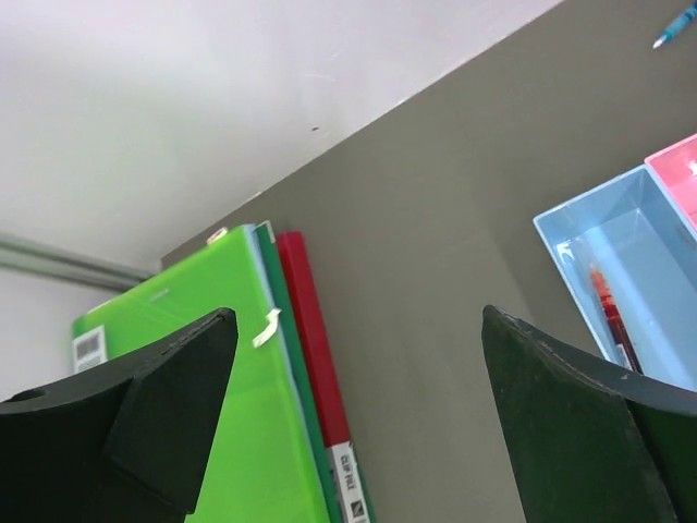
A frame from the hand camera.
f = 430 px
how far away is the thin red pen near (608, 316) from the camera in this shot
0.306m

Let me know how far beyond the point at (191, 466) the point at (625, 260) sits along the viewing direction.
0.203m

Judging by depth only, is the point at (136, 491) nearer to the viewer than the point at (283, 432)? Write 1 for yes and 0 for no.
1

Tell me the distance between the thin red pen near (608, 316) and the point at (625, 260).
0.045m

